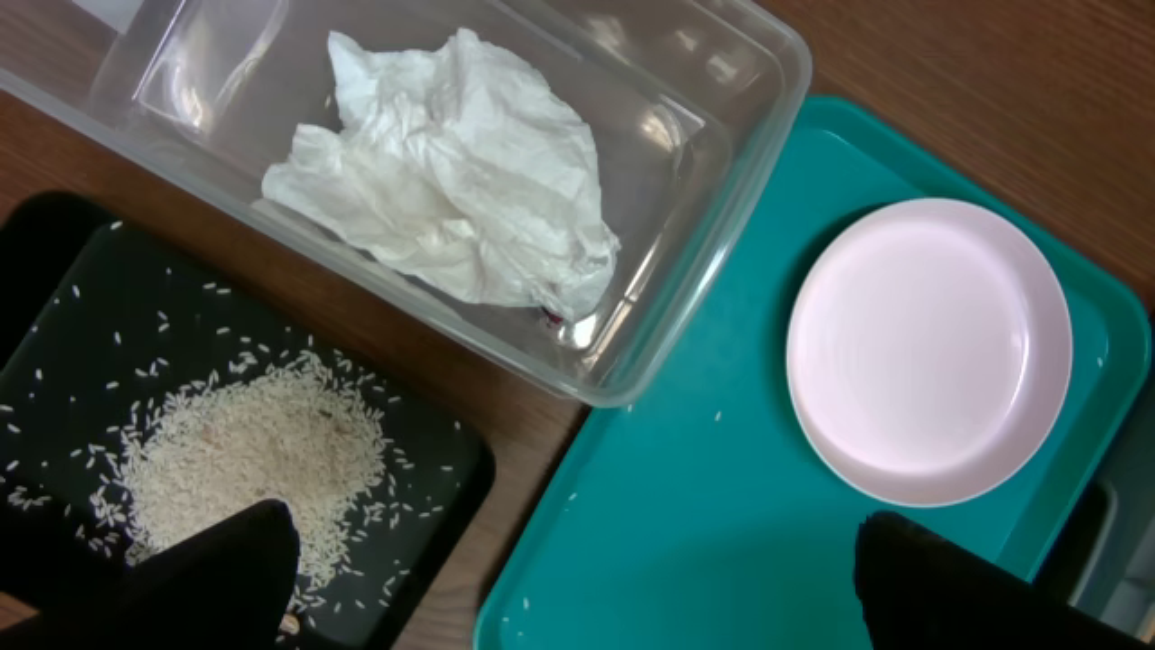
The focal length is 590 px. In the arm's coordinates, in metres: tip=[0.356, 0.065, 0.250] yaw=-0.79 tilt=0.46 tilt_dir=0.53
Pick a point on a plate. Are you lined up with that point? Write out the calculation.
Plate: at (928, 340)
Where the gripper would land: (524, 377)
Offset right in the image ~ 0.257 m
Offset up in the image ~ 0.025 m
Image right, in the arm's axes = (cos(yaw), sin(yaw)) = (cos(-0.79), sin(-0.79)) = (0.704, -0.710)
Image up, in the arm's axes = (-sin(yaw), cos(yaw)) = (0.710, 0.704)
Move = offset right * image right + offset up * image up = 0.257 * (0.704, -0.710) + 0.025 * (0.710, 0.704) = (0.199, -0.165) m
Goal = tip + move = (0.356, 0.065) + (0.199, -0.165) = (0.555, -0.100) m
Length of the move = sqrt(0.199**2 + (-0.165)**2) = 0.259 m
Lined up (within 0.02 m)? 0.259 >= 0.02, so no
